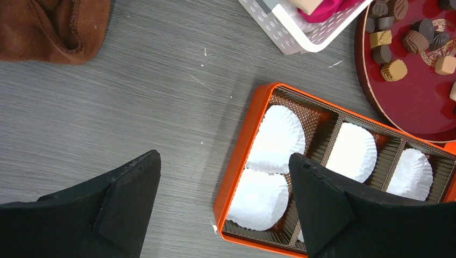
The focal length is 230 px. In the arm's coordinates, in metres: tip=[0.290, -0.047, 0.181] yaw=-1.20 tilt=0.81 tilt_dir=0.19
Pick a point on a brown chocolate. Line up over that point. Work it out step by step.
Brown chocolate: at (415, 43)
Spot straight below the gripper: (202, 134)
Gap right in the picture ≈ 0.297 m
Gap up in the picture ≈ 0.126 m
Picture right, in the arm's axes = (cos(yaw), sin(yaw)) = (cos(-1.20), sin(-1.20)) = (0.362, -0.932)
Picture up, in the arm's axes = (-sin(yaw), cos(yaw)) = (0.932, 0.362)
Move = gap right × picture right + gap up × picture up = 0.297 × (0.362, -0.932) + 0.126 × (0.932, 0.362) = (0.225, -0.231) m
New position = tip + move = (0.290, -0.047) + (0.225, -0.231) = (0.515, -0.278) m
Length of the move = √(0.225² + (-0.231)²) = 0.322 m
Lined up to begin with (within 0.02 m)? 0.322 ≥ 0.02, so no
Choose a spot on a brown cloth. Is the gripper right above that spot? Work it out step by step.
Brown cloth: at (52, 29)
Spot straight below the gripper: (202, 134)
Gap right in the picture ≈ -0.160 m
Gap up in the picture ≈ 0.117 m
Picture right, in the arm's axes = (cos(yaw), sin(yaw)) = (cos(-1.20), sin(-1.20)) = (0.362, -0.932)
Picture up, in the arm's axes = (-sin(yaw), cos(yaw)) = (0.932, 0.362)
Move = gap right × picture right + gap up × picture up = -0.160 × (0.362, -0.932) + 0.117 × (0.932, 0.362) = (0.051, 0.191) m
New position = tip + move = (0.290, -0.047) + (0.051, 0.191) = (0.341, 0.144) m
Length of the move = √(0.051² + 0.191²) = 0.198 m
Lined up (within 0.02 m)? 0.198 ≥ 0.02, so no
